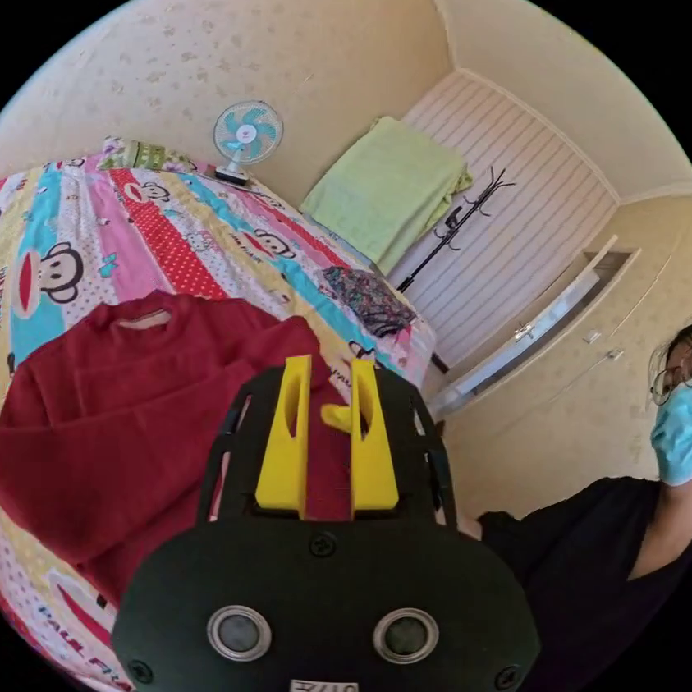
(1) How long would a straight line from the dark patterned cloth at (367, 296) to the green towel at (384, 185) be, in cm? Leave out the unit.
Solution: 188
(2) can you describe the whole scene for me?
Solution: this is a bedroom seen through a wide fisheye lens, with a black and yellow gripper in front. a red long-sleeved top lies on a bed with colourful monkey-print bedding, and there's a small fan, a light green cloth and a black coat rack further back. someone in dark clothes and a blue face mask is at the right edge.
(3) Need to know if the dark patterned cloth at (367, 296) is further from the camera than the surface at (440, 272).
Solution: Nope
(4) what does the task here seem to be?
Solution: folding clothes
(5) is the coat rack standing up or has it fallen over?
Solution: the coat rack is standing upright by the wall.
